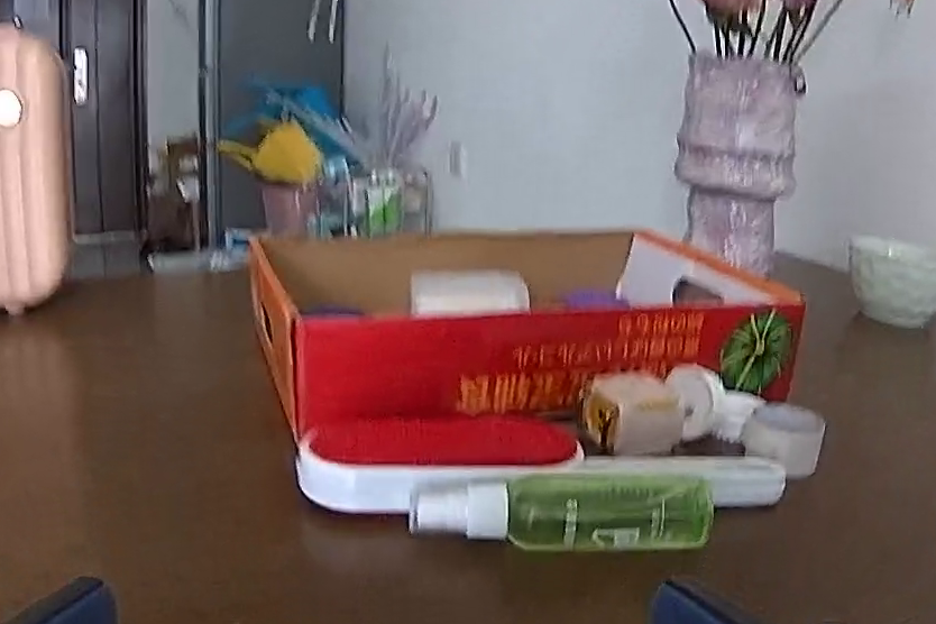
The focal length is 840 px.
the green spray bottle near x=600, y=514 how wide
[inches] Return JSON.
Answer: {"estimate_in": 1.3}
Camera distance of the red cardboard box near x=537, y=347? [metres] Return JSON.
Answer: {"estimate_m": 0.446}
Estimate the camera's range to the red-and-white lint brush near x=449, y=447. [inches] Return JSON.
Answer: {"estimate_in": 14.8}
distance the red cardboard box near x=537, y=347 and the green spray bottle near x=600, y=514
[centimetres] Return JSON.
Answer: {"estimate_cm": 13.3}
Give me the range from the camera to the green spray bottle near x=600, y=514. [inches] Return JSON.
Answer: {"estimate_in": 13.2}
